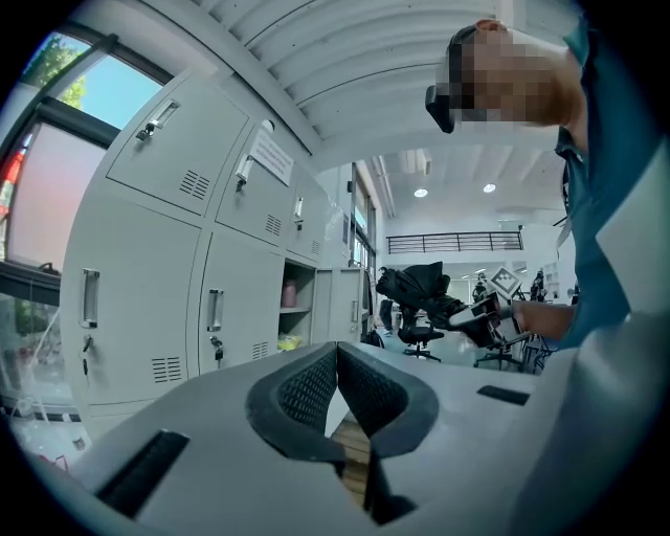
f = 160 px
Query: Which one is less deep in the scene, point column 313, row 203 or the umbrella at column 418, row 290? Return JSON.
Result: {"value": "umbrella at column 418, row 290"}
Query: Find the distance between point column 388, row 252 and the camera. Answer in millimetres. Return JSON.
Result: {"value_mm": 6767}
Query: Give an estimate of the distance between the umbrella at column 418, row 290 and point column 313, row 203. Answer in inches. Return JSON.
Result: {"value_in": 26.9}
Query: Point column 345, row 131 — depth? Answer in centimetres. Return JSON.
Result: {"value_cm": 143.9}
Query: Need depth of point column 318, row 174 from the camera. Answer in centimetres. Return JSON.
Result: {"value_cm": 176.3}
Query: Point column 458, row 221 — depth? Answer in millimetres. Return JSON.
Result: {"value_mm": 5370}
